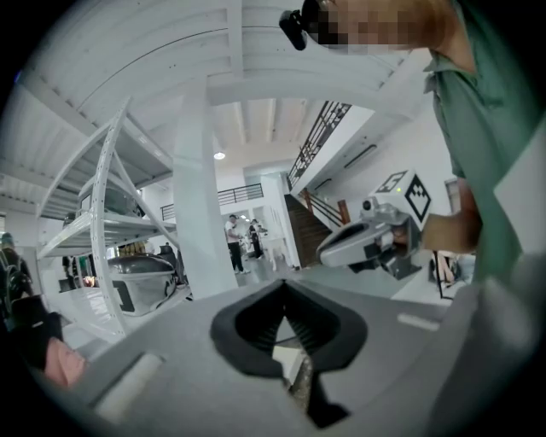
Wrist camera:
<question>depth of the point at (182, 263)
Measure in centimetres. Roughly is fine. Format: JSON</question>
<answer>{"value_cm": 71}</answer>
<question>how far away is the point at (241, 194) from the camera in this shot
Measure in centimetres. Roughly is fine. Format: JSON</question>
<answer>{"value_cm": 714}</answer>
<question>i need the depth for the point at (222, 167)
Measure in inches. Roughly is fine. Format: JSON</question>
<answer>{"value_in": 278}</answer>
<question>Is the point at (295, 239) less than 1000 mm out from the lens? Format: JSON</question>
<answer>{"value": false}</answer>
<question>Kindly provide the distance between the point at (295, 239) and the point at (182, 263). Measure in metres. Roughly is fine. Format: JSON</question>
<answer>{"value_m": 2.44}</answer>
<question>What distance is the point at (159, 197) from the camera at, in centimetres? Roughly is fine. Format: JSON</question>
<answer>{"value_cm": 626}</answer>
